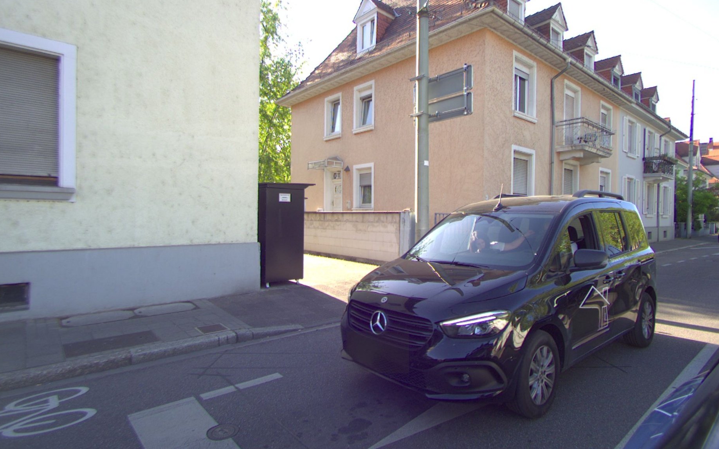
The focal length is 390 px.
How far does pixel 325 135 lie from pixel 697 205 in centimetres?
3224

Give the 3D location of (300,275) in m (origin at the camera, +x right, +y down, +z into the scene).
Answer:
(-1.32, 1.10, 8.74)

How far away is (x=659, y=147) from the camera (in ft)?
82.4

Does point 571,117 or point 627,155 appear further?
point 627,155

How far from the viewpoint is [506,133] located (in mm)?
12891

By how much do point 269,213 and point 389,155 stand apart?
28.6 feet

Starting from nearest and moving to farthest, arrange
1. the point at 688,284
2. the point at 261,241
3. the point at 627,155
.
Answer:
the point at 261,241, the point at 688,284, the point at 627,155

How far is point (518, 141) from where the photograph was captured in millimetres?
13473

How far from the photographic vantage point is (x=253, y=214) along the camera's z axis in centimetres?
712

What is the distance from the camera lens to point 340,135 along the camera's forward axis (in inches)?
693

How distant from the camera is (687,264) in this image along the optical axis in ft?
43.2

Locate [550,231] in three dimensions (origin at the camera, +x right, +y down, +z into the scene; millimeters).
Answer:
(1804, 61, 3697)

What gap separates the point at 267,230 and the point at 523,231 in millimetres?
4446

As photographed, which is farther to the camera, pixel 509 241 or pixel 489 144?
pixel 489 144

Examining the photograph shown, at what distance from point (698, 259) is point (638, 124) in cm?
1047

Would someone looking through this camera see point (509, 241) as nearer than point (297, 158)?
Yes

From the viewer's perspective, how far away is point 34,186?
4991mm

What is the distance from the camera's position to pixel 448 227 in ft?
15.5

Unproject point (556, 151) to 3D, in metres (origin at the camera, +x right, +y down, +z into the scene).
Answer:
(7.78, -2.77, 15.41)

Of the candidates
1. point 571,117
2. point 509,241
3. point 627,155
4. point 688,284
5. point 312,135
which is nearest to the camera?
point 509,241

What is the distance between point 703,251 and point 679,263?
6.97 m

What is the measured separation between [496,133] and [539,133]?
2911mm

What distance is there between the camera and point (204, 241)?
660 centimetres
